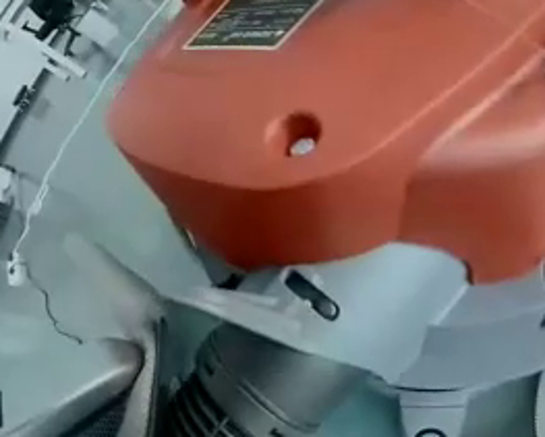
(1) whats closer to the camera the point at x=162, y=189 or the orange vacuum cleaner at x=380, y=90
a. the point at x=162, y=189
b. the orange vacuum cleaner at x=380, y=90
Solution: b
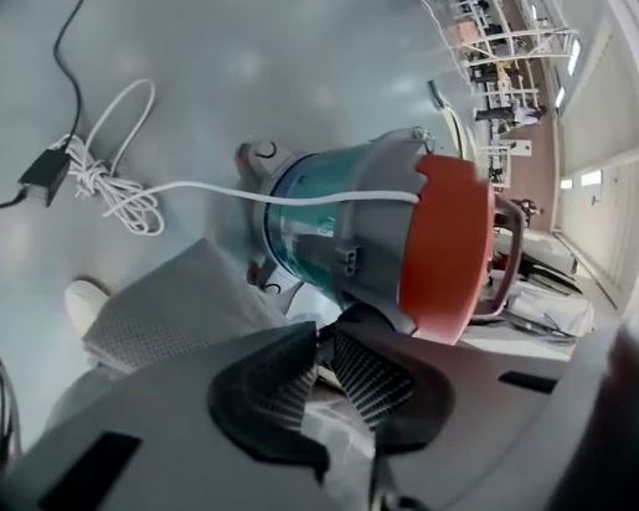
(2) whats closer to the camera the vacuum cleaner at x=390, y=247 or the point at x=256, y=359
a. the vacuum cleaner at x=390, y=247
b. the point at x=256, y=359
Solution: b
